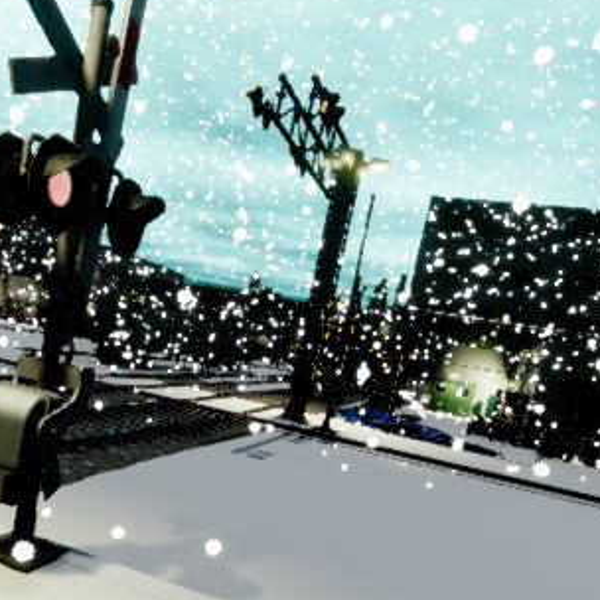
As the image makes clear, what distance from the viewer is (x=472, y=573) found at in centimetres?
948

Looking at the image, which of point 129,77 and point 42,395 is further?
point 129,77

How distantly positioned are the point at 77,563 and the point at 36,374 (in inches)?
75.5

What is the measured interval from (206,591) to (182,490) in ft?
13.8

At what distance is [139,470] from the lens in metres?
11.2

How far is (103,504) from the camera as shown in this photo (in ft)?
28.3

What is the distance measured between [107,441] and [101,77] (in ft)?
27.3

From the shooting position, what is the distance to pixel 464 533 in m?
11.9

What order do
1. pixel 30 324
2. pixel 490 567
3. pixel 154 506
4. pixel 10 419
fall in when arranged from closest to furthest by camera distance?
pixel 10 419 < pixel 154 506 < pixel 490 567 < pixel 30 324

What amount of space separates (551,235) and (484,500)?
35.9 meters

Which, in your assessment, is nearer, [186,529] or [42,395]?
[42,395]

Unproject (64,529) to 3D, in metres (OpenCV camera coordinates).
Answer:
(-2.93, 2.85, 7.16)

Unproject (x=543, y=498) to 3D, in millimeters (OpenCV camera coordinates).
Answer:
(6540, 5574, 18365)

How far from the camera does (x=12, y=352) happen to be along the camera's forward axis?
27660mm

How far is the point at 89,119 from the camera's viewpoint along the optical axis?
5.77 metres

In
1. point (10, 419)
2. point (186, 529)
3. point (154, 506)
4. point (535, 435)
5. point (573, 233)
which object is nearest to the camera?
point (10, 419)

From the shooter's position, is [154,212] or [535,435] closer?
[154,212]

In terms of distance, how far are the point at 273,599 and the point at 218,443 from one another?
971cm

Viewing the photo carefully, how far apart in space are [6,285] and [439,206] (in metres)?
44.6

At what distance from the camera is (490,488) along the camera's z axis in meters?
18.1

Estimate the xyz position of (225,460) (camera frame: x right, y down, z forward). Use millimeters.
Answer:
(-1681, 3652, 13975)

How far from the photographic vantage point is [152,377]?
28590 mm

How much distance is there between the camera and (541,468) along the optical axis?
8032 millimetres
